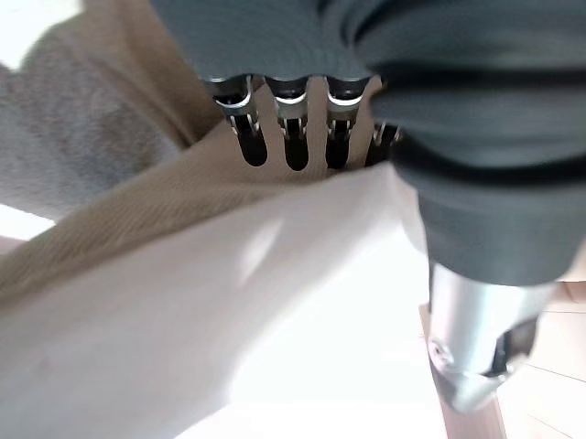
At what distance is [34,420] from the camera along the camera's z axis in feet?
0.337

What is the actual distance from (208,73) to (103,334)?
10.0 centimetres

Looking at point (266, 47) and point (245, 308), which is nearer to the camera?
point (266, 47)

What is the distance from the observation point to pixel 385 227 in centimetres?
12.9

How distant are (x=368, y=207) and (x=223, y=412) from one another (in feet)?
0.351

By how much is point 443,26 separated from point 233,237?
0.097 m

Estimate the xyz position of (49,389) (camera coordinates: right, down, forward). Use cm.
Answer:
(-9.1, 5.6, 10.4)

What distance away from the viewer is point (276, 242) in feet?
0.405

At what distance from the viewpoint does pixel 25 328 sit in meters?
0.101

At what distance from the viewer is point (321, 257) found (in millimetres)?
125

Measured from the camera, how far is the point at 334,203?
130 millimetres

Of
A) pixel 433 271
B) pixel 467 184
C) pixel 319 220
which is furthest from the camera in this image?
pixel 319 220

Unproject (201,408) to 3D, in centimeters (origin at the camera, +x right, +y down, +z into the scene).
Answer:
(-3.9, 6.8, 11.3)

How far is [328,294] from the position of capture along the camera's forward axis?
129mm

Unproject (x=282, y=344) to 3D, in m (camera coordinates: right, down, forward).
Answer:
(-0.008, 0.048, 0.127)

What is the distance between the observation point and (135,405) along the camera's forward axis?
0.106m

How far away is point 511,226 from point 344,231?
0.067 meters

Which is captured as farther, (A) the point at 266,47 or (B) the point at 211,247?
(B) the point at 211,247

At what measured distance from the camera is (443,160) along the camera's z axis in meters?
0.065

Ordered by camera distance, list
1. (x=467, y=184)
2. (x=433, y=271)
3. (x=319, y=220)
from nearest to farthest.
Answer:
(x=467, y=184) → (x=433, y=271) → (x=319, y=220)

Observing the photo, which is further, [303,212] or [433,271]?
[303,212]

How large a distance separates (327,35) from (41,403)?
0.500 feet

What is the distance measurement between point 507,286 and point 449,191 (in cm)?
3.5
